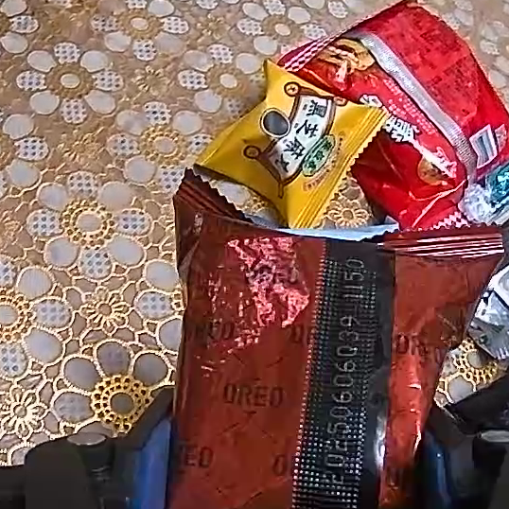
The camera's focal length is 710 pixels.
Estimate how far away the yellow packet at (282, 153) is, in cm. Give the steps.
Real size ≈ 4.6 cm
Edges: (257, 195), (321, 91)
Size in the image = √((321 − 257)² + (195 − 91)²) = 122 px
Depth = focal length × real size ÷ size in the image = 710 × 4.6 ÷ 122 = 26.8 cm
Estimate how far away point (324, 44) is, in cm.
27.9
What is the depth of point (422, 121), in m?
0.275
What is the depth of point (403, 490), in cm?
11.7
